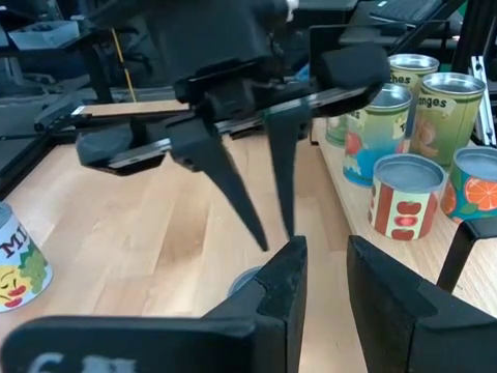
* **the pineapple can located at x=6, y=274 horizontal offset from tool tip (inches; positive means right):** -10.6
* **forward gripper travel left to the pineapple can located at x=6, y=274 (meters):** 0.158
